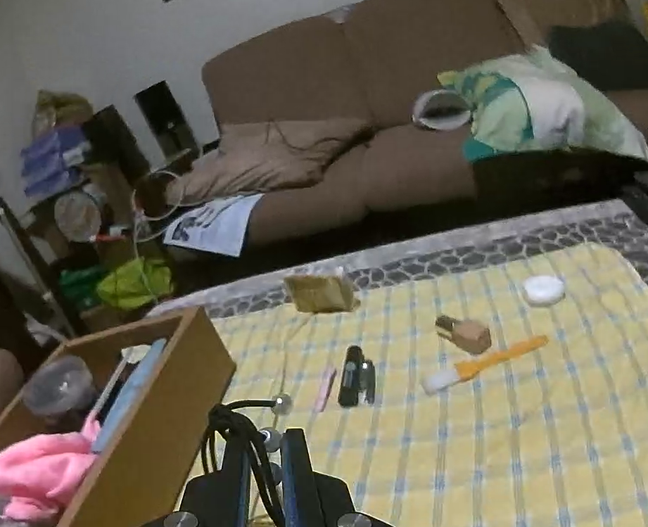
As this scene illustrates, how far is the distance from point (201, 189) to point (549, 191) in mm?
956

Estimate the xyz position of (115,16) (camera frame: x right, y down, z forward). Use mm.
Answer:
(-914, -1208, 1631)

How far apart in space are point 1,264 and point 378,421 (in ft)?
5.781

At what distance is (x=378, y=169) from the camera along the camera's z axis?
109.2 cm

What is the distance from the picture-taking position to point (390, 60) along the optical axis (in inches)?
56.82

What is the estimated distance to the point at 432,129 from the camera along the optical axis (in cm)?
118.1

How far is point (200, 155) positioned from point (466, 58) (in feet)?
3.347

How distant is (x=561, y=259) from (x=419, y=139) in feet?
2.520

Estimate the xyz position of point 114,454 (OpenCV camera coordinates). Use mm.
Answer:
(-148, 135, 261)

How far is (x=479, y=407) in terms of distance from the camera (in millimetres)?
314

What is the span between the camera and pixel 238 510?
0.281 ft

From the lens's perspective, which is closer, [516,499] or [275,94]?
[516,499]

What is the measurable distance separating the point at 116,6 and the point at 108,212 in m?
1.023

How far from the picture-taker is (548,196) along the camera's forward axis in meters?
0.947

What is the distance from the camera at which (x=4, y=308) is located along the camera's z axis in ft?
2.805

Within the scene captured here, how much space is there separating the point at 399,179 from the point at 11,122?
183.8 centimetres

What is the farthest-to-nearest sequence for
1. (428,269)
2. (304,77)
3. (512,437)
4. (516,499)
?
1. (304,77)
2. (428,269)
3. (512,437)
4. (516,499)

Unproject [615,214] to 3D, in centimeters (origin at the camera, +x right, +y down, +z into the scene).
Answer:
(40.5, -8.1, 49.8)

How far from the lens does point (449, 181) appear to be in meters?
0.994

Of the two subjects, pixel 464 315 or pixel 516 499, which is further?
pixel 464 315

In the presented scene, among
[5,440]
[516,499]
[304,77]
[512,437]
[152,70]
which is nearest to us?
[516,499]

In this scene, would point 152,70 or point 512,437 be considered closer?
point 512,437

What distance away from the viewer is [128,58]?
1.715 meters
